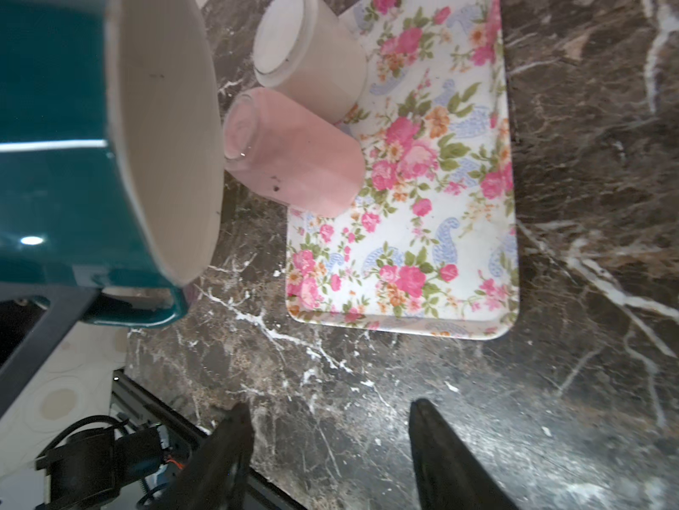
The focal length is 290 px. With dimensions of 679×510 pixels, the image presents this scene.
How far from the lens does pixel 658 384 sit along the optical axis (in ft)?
0.505

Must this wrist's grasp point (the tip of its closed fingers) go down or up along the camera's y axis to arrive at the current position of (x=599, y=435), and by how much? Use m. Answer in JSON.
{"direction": "down", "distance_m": 0.046}

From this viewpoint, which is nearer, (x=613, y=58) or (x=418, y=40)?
(x=613, y=58)

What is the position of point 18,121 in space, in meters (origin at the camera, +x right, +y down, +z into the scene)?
(-0.057, -0.022, 0.049)

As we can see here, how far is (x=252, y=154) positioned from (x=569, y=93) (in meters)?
0.214

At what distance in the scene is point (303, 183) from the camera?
22.8cm

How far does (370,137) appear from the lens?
0.902ft

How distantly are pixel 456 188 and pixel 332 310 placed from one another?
153 millimetres

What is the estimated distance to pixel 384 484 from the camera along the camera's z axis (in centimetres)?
24.0

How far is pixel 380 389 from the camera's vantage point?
0.818 feet

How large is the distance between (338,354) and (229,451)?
8.33 inches

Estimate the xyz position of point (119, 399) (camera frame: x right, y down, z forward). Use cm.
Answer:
(-48.7, 29.8, 61.8)

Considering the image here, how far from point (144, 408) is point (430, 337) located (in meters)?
0.563

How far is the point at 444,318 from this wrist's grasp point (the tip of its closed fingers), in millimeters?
150

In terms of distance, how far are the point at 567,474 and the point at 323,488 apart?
204 mm

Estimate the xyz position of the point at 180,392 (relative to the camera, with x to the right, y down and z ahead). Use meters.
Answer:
(-0.261, 0.211, 0.462)

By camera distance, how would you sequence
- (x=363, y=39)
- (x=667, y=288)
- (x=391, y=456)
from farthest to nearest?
(x=363, y=39) > (x=391, y=456) > (x=667, y=288)

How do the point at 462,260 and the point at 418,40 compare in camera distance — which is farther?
the point at 418,40

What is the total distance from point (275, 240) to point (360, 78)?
19.1 cm

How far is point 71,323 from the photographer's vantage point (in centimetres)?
10.8

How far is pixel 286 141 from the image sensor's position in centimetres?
20.4

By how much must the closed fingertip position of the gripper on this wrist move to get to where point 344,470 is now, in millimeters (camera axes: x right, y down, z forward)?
(8, 135, 169)

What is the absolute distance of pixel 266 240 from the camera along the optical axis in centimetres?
36.2

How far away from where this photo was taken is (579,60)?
0.186m

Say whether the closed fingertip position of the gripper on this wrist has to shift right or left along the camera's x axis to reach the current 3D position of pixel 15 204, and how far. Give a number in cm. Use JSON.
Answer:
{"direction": "left", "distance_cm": 6.1}

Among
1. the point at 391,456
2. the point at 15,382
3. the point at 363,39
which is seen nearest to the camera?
the point at 15,382

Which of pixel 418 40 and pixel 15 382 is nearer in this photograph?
pixel 15 382
